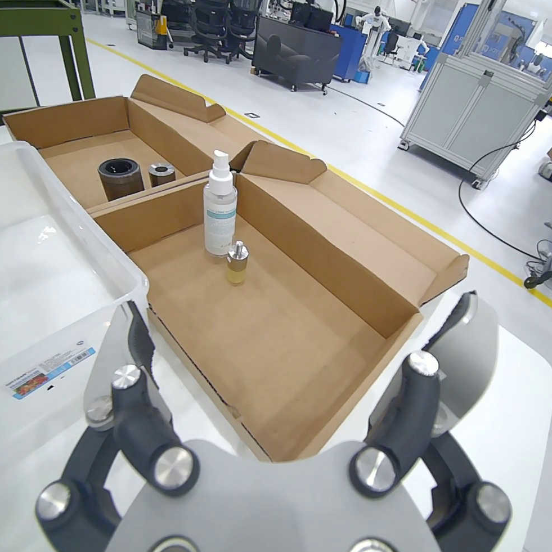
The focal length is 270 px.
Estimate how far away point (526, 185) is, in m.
2.897
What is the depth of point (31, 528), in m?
0.180
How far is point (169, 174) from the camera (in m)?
0.398
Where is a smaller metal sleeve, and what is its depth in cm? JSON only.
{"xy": [162, 174], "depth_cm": 39.6}
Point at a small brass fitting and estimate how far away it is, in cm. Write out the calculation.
Location: (237, 267)
Opposite edges: (233, 284), (240, 240)
Size in the image = sqrt((240 - 233)^2 + (284 - 240)^2) = 45 px
True size: about 5.9 cm
Distance from the camera = focal length * true size / size in the image = 270 * 5.9 / 45 = 35.4 cm
